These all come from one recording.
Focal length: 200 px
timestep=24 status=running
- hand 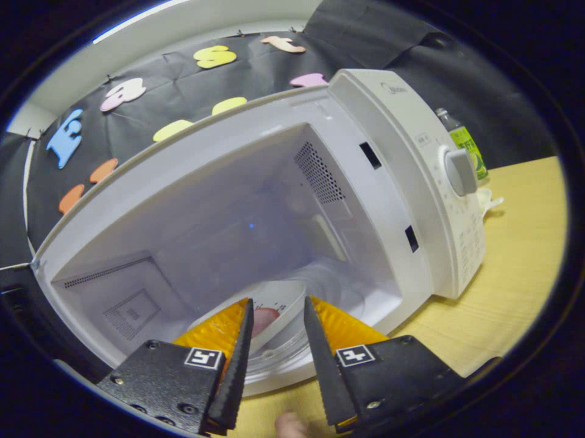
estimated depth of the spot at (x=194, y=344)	0.07 metres
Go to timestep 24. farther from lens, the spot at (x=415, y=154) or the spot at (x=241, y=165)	the spot at (x=241, y=165)
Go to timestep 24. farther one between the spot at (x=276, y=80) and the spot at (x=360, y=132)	the spot at (x=276, y=80)
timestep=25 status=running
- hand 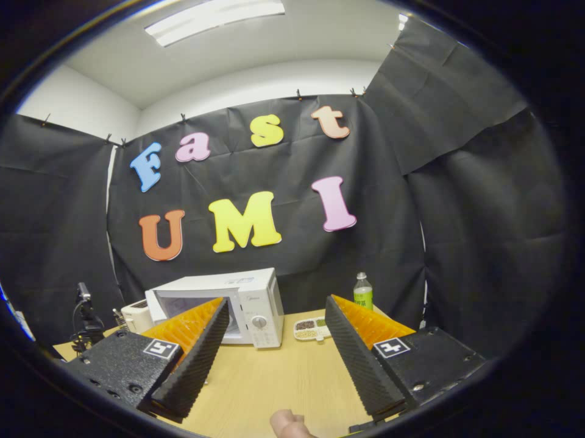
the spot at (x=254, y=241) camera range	0.93 metres
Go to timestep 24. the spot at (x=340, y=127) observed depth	0.13 metres
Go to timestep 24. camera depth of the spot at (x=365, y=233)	0.15 metres
